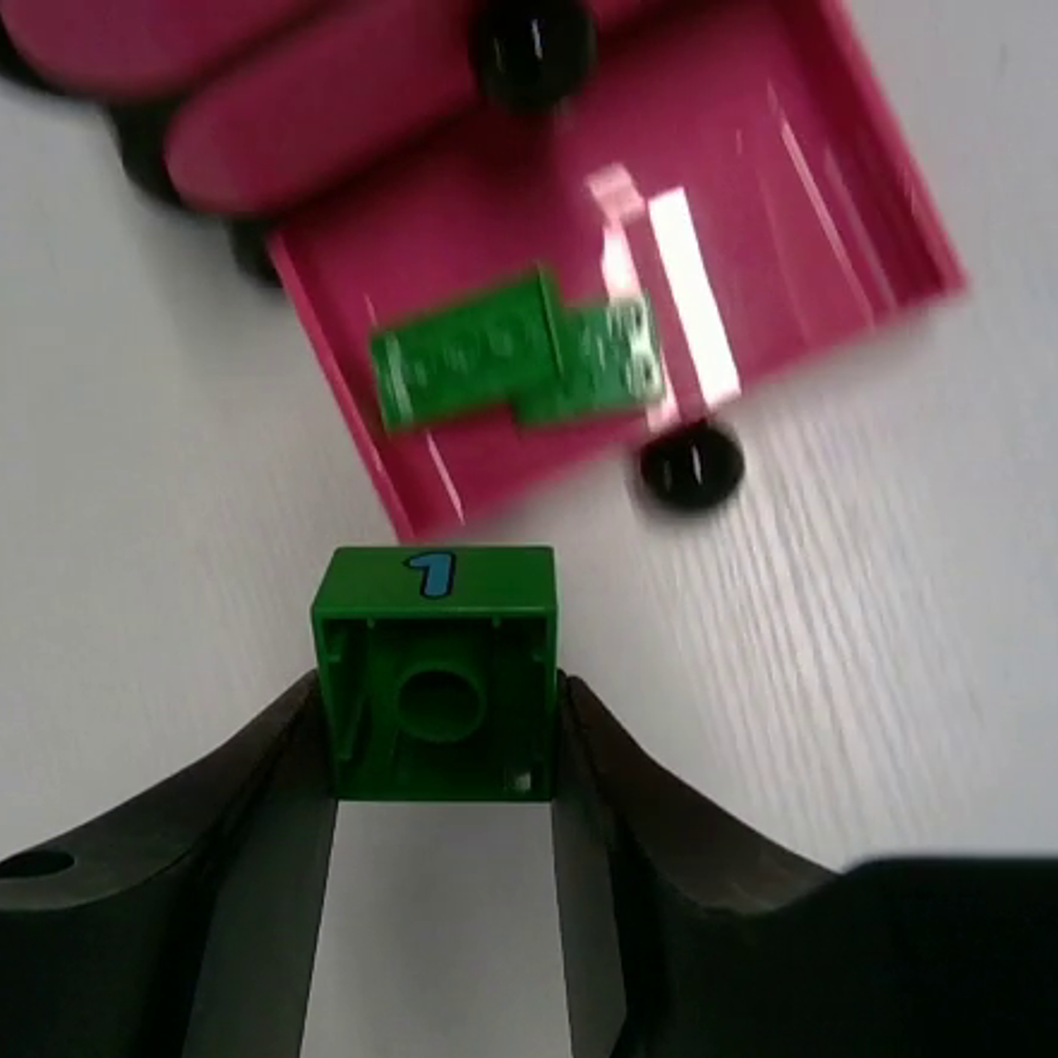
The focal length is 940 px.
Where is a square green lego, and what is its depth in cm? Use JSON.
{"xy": [435, 636], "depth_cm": 12.8}
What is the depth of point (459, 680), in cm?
13.1
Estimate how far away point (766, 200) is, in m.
0.286
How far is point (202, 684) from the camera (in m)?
0.325
